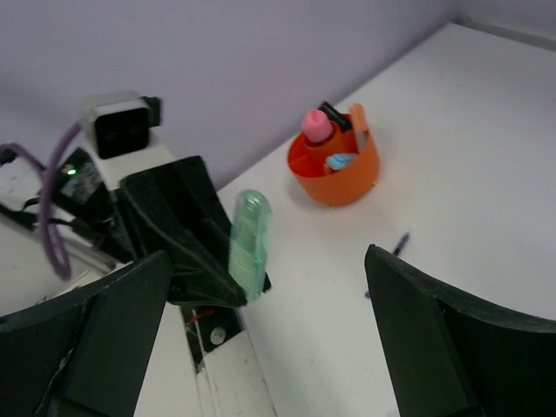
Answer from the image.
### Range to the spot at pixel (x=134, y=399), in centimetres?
roughly 11.1 centimetres

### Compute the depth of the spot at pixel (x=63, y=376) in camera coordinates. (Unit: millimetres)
roughly 75 millimetres

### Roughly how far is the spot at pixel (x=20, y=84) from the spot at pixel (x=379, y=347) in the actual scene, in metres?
roughly 0.715 metres

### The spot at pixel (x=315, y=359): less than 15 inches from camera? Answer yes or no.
no

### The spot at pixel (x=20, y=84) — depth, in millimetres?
roughly 591 millimetres

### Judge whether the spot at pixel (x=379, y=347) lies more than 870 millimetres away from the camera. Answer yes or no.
no

